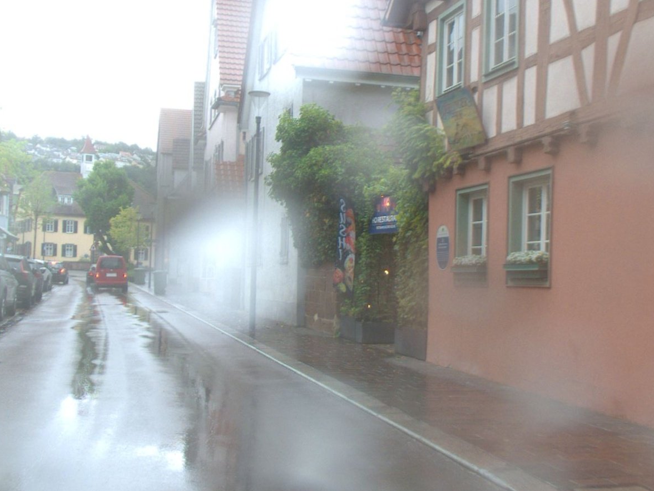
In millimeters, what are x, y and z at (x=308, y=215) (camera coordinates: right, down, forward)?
(-379, -595, 18993)

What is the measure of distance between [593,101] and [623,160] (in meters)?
0.67

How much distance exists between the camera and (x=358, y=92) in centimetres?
2179

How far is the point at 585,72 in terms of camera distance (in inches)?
381

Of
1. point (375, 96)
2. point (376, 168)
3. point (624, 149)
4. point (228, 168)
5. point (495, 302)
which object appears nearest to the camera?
point (624, 149)

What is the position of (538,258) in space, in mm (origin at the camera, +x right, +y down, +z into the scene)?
(2488, 145, 10628)

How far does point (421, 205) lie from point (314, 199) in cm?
444

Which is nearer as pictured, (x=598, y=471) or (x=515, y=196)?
(x=598, y=471)

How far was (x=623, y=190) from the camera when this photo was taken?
917cm

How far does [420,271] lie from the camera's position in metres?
14.5

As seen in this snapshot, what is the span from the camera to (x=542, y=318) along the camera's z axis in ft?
34.7

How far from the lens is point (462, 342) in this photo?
1277cm

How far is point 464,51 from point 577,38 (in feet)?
10.2

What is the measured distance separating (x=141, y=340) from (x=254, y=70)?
12.5m

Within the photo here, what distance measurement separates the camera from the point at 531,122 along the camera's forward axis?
423 inches

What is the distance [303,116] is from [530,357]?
9.63 m

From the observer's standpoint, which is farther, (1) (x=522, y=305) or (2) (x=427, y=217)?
(2) (x=427, y=217)

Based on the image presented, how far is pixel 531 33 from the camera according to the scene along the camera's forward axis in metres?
10.8

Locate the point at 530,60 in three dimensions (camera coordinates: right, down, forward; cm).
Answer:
(246, -212, 1089)

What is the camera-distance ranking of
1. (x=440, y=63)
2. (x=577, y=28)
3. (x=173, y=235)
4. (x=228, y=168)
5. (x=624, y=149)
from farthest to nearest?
1. (x=173, y=235)
2. (x=228, y=168)
3. (x=440, y=63)
4. (x=577, y=28)
5. (x=624, y=149)

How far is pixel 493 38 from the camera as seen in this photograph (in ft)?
39.0

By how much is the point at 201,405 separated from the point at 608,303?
14.3ft

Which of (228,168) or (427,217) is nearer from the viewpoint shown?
(427,217)
